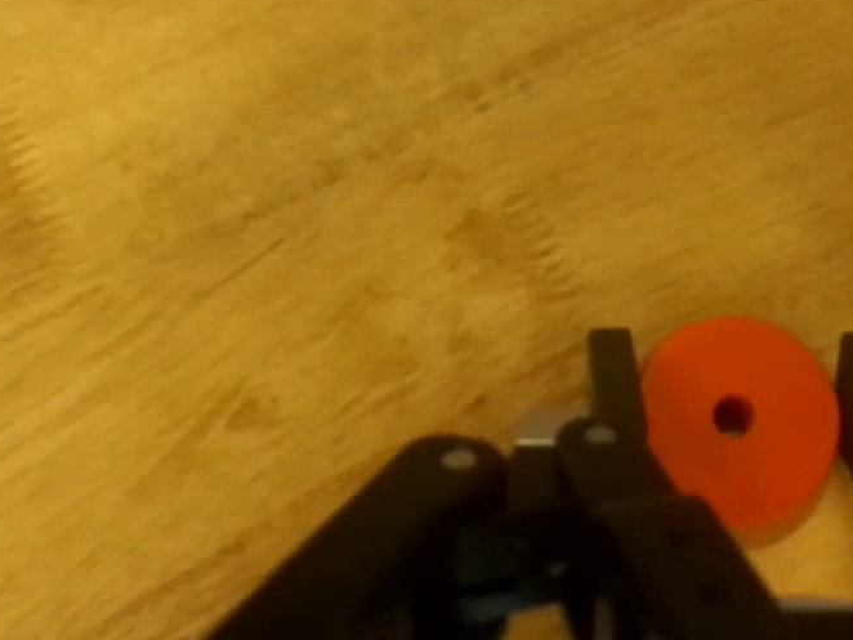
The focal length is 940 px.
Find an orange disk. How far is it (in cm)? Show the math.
Pixel: (744, 464)
Edge pixels: (657, 345), (824, 487)
Size in pixels = sqrt((824 - 657)^2 + (487 - 345)^2) = 219 px
Physical size ≈ 3.8 cm
Depth = focal length * physical size / size in pixels = 940 * 3.8 / 219 = 16.3 cm
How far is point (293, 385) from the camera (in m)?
0.176
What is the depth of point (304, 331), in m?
0.179
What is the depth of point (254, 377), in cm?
17.6
